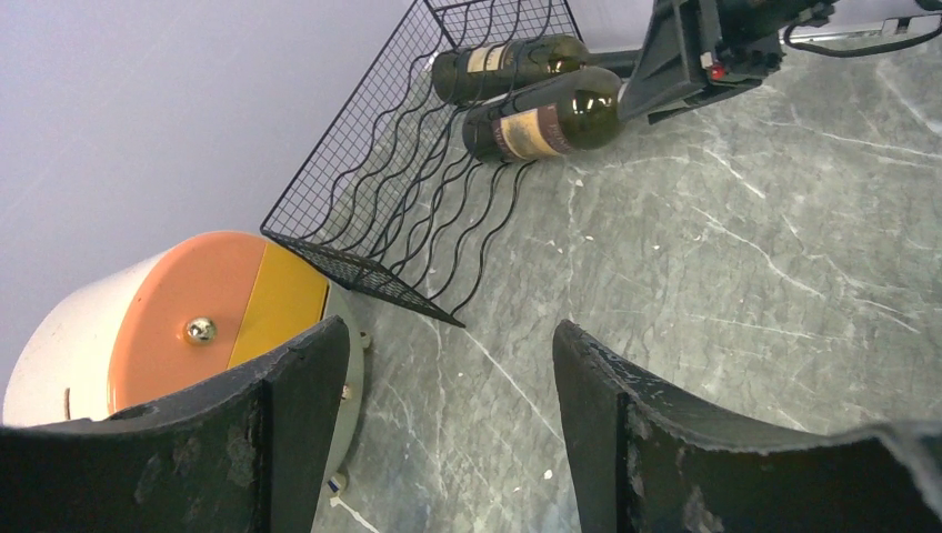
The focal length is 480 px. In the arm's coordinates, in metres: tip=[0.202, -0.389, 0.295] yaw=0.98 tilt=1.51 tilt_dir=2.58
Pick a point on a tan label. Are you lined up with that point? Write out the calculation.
Tan label: pixel (528, 133)
Going straight down, the gripper lands at: (638, 490)
Error right in the image ≈ -0.030 m
Error up in the image ≈ 0.322 m
Image right, in the arm's axes = (cos(yaw), sin(yaw)) = (cos(0.98), sin(0.98)) = (0.557, 0.830)
Image up, in the arm's axes = (-sin(yaw), cos(yaw)) = (-0.830, 0.557)
Move = error right × image right + error up × image up = -0.030 × (0.557, 0.830) + 0.322 × (-0.830, 0.557) = (-0.284, 0.154) m
Goal = tip + move = (0.202, -0.389) + (-0.284, 0.154) = (-0.082, -0.235) m
Distance to move = √((-0.284)² + 0.154²) = 0.323 m
Lined up (within 0.02 m)? 0.323 ≥ 0.02, so no
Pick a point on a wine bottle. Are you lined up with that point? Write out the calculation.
Wine bottle: pixel (554, 117)
Going straight down, the gripper lands at: (638, 490)
Error right in the image ≈ 0.002 m
Error up in the image ≈ 0.309 m
Image right, in the arm's axes = (cos(yaw), sin(yaw)) = (cos(0.98), sin(0.98)) = (0.557, 0.830)
Image up, in the arm's axes = (-sin(yaw), cos(yaw)) = (-0.830, 0.557)
Move = error right × image right + error up × image up = 0.002 × (0.557, 0.830) + 0.309 × (-0.830, 0.557) = (-0.255, 0.174) m
Goal = tip + move = (0.202, -0.389) + (-0.255, 0.174) = (-0.053, -0.215) m
Distance to move = √((-0.255)² + 0.174²) = 0.309 m
Lined up (within 0.02 m)? 0.309 ≥ 0.02, so no
